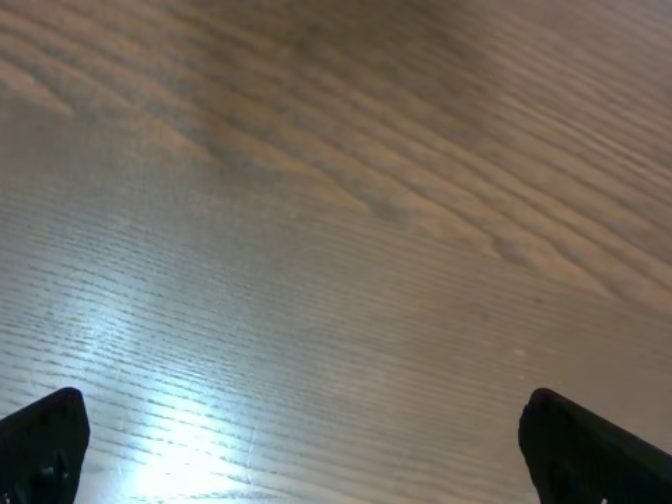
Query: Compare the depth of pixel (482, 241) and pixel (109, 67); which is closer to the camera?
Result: Pixel (109, 67), it seems.
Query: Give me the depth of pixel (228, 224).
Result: Its depth is about 242 millimeters.
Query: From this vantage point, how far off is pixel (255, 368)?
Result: About 260 millimeters.
